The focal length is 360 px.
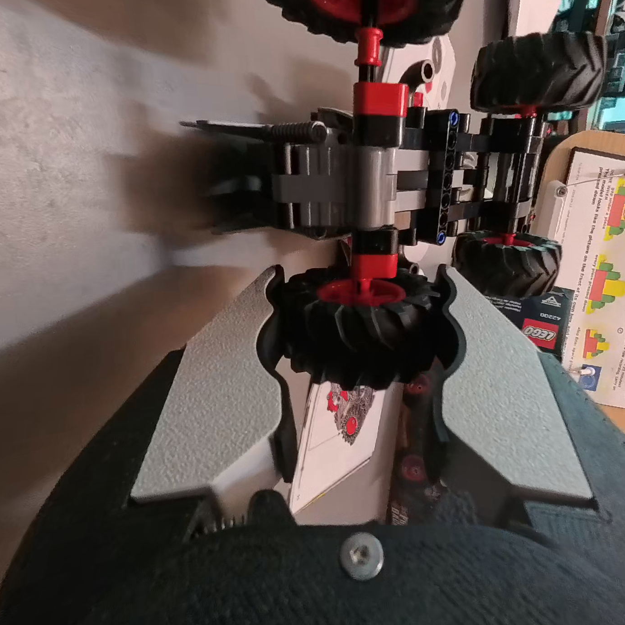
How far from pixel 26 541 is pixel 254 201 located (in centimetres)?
13.5

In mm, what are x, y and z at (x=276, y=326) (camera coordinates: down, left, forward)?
(4, 9, 109)

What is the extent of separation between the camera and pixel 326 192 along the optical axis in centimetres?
10.7

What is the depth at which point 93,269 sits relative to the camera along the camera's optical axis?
127mm

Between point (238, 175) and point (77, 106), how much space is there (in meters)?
0.060

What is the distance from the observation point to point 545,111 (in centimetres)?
14.9

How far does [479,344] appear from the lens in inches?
3.44

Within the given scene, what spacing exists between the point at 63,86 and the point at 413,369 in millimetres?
127

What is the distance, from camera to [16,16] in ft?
0.328

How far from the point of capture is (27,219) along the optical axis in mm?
112

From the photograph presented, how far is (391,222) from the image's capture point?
0.110 m

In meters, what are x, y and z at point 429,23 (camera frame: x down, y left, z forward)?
(-0.080, -0.033, 0.094)

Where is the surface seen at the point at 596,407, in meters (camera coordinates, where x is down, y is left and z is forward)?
(0.020, -0.060, 0.069)

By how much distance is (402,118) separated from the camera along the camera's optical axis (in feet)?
0.324

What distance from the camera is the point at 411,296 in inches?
4.31

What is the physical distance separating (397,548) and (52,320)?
118 millimetres

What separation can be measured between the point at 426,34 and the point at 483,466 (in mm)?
115
